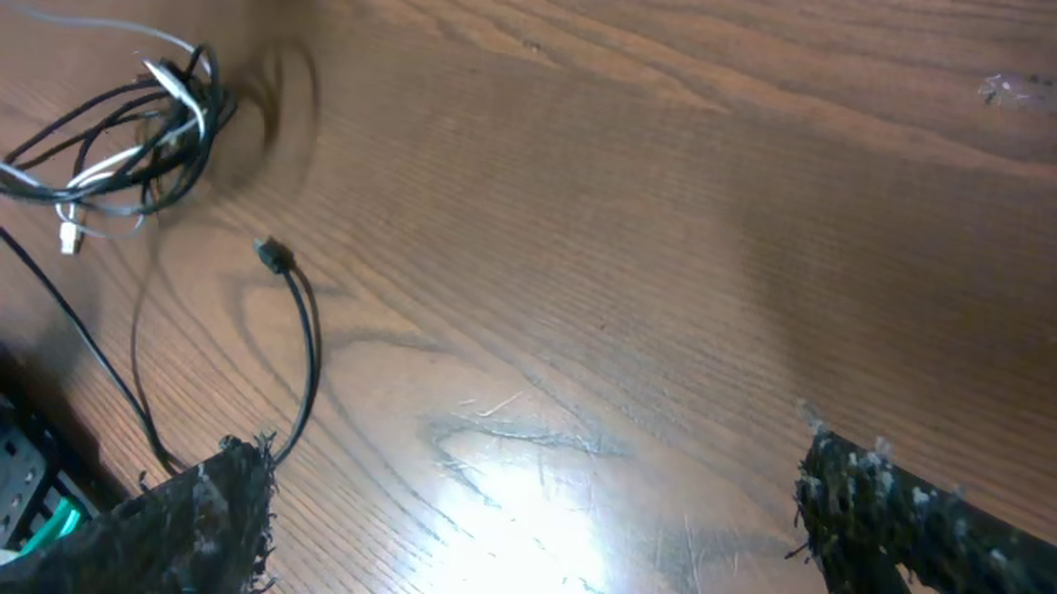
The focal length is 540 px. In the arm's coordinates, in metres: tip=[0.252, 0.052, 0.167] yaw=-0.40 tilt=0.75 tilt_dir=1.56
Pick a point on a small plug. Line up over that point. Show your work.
Small plug: at (273, 253)
Spot straight below the gripper: (650, 456)
Offset right in the picture ≈ -0.249 m
Offset up in the picture ≈ 0.129 m
Picture right, in the arm's axes = (cos(yaw), sin(yaw)) = (cos(-0.40), sin(-0.40)) = (0.921, -0.389)
Picture up, in the arm's axes = (-sin(yaw), cos(yaw)) = (0.389, 0.921)
Move = offset right × picture right + offset up × picture up = -0.249 × (0.921, -0.389) + 0.129 × (0.389, 0.921) = (-0.179, 0.216) m
New position = tip + move = (0.252, 0.052) + (-0.179, 0.216) = (0.073, 0.268) m
Length of the move = √((-0.179)² + 0.216²) = 0.281 m
Lined up to begin with (within 0.02 m)? 0.281 ≥ 0.02, so no
